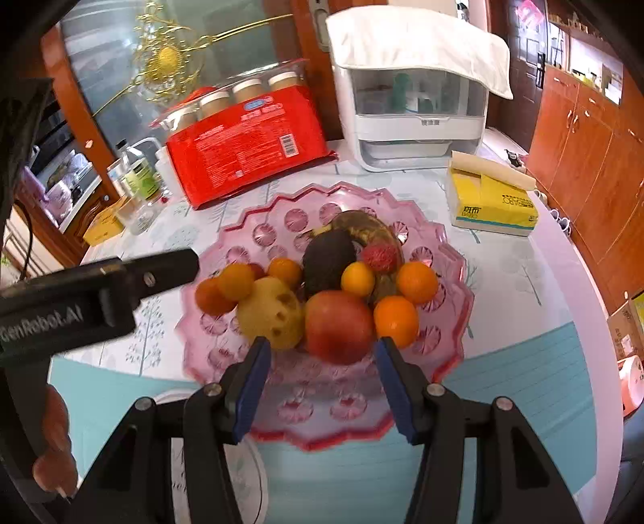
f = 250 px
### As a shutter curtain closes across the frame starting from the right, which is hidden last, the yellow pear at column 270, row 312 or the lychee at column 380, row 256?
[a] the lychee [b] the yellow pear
b

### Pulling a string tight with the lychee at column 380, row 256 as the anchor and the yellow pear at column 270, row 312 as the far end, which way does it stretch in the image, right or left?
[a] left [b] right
a

